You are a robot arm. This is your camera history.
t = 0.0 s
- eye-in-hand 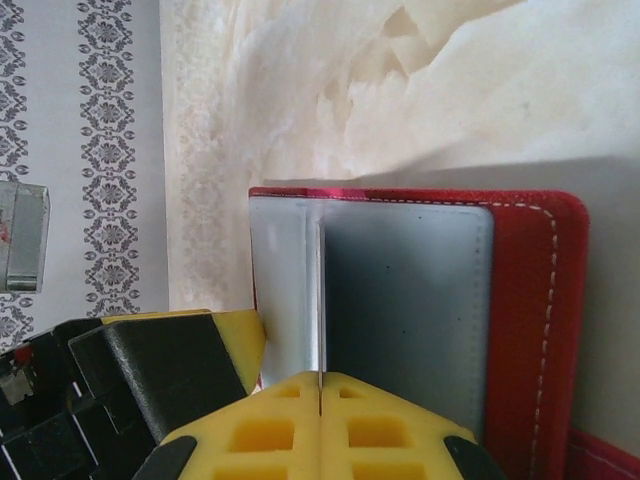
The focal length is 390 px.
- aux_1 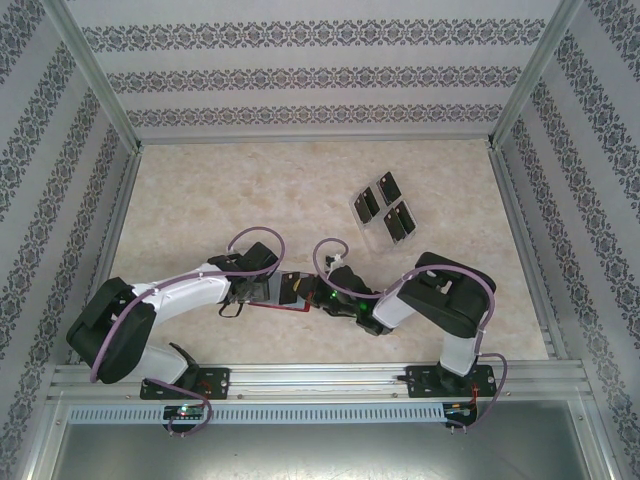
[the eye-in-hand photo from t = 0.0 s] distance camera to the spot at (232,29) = 24 centimetres
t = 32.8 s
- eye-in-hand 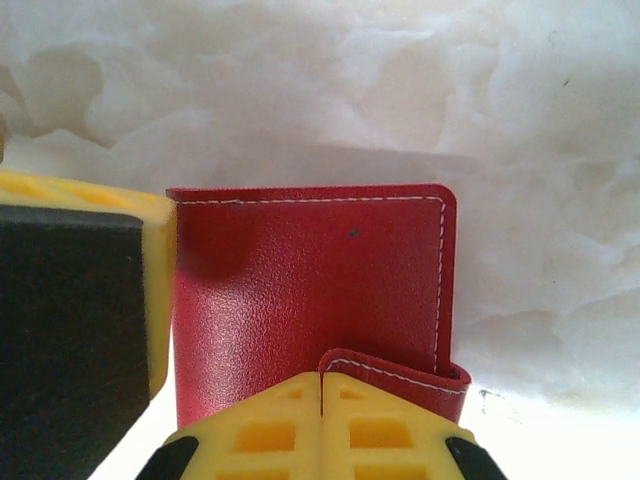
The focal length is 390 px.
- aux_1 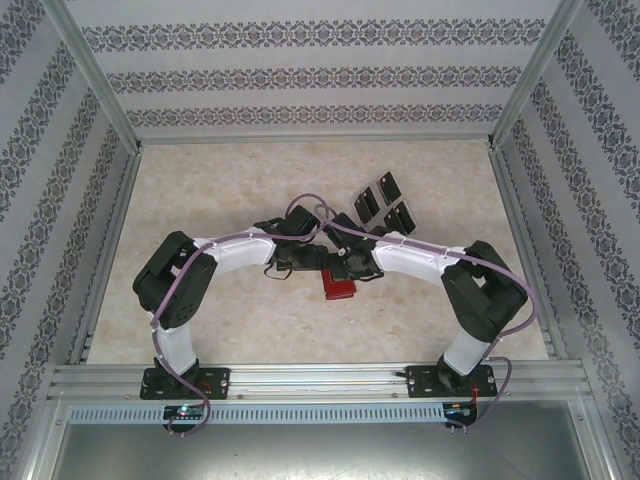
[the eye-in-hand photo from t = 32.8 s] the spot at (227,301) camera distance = 10 centimetres
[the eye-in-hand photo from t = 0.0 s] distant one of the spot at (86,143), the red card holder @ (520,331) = the spot at (86,143)
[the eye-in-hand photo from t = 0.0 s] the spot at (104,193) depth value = 57 centimetres
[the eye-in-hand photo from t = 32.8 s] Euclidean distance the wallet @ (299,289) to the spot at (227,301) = 2 centimetres
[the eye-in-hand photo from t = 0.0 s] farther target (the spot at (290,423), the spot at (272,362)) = the spot at (272,362)
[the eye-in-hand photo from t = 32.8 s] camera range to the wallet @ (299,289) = 9 centimetres
